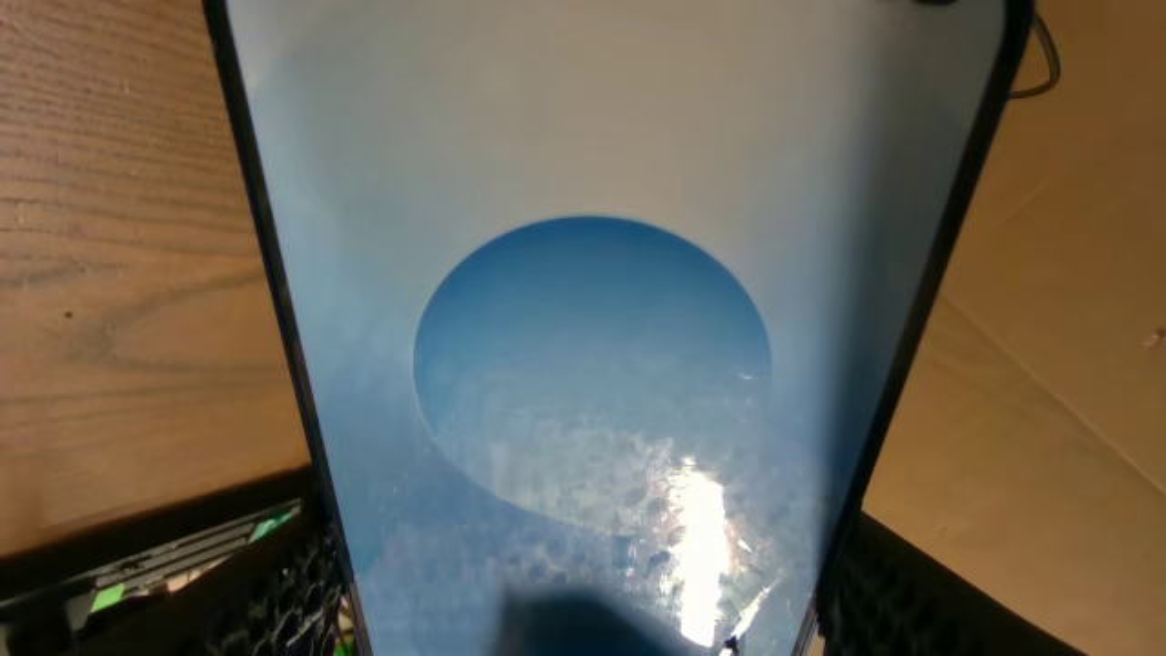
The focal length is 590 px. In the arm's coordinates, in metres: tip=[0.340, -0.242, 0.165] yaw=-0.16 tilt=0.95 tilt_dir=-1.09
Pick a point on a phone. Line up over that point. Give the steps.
Phone: pixel (609, 201)
Going straight down, the gripper lands at: (581, 538)
Error right in the image ≈ 0.024 m
Error up in the image ≈ 0.043 m
Image right, in the arm's axes = (cos(yaw), sin(yaw)) = (cos(-0.16), sin(-0.16)) = (0.987, -0.159)
Image up, in the arm's axes = (-sin(yaw), cos(yaw)) = (0.159, 0.987)
Move = error right × image right + error up × image up = 0.024 × (0.987, -0.159) + 0.043 × (0.159, 0.987) = (0.031, 0.039) m
New position = tip + move = (0.340, -0.242) + (0.031, 0.039) = (0.371, -0.203) m
Length of the move = √(0.031² + 0.039²) = 0.050 m
Lined up to begin with (within 0.02 m)? 0.050 ≥ 0.02, so no
